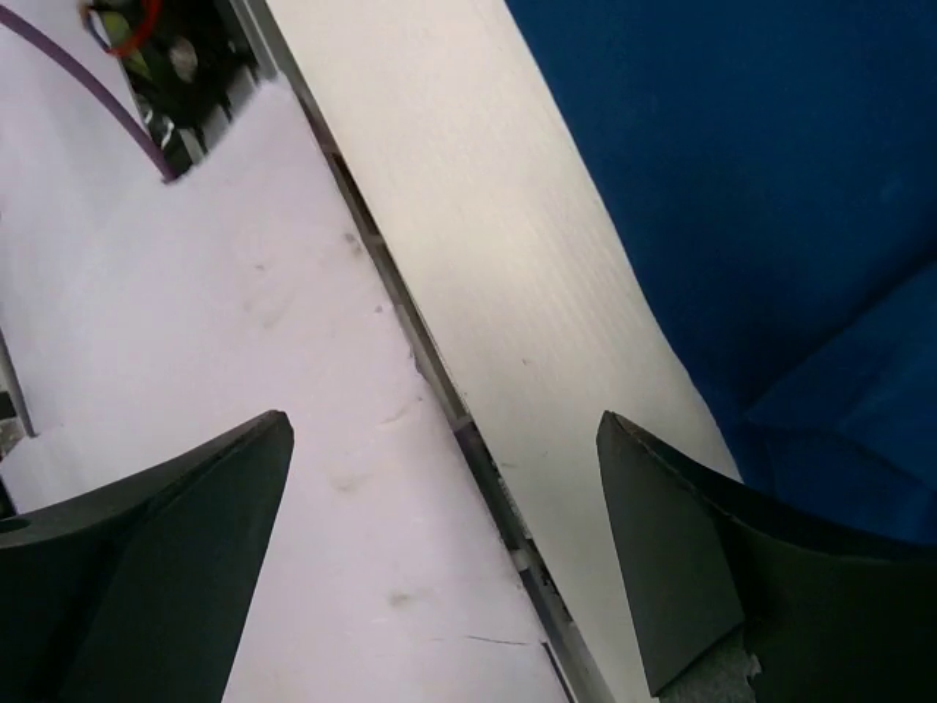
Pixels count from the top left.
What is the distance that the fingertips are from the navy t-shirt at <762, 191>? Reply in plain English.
The navy t-shirt at <762, 191> is 4.7 in away.
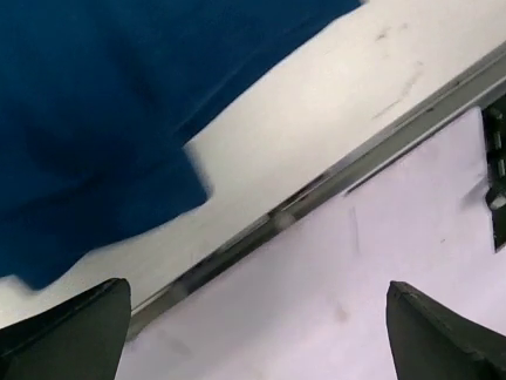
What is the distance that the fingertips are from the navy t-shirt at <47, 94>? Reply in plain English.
The navy t-shirt at <47, 94> is 3.9 in away.
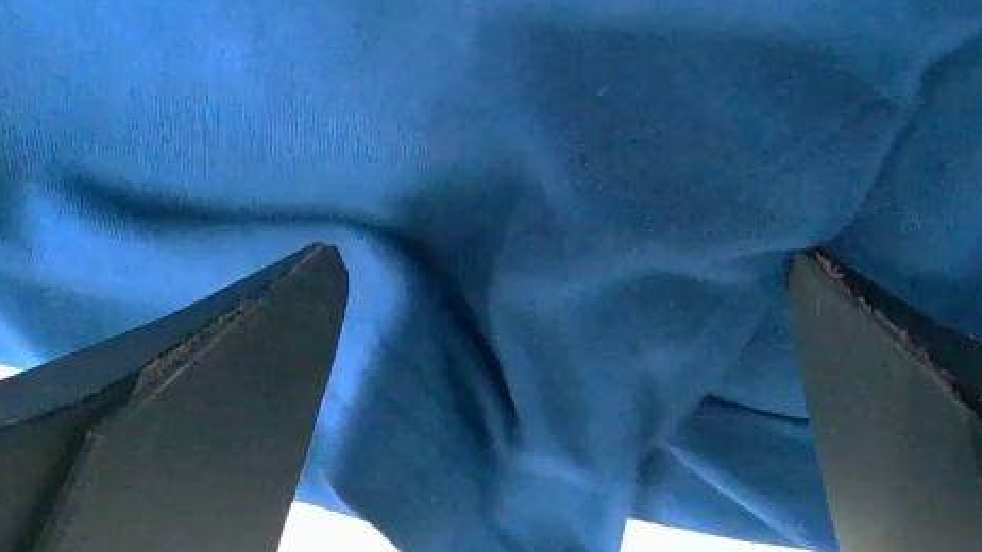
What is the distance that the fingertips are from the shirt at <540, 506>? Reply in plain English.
The shirt at <540, 506> is 2.2 in away.
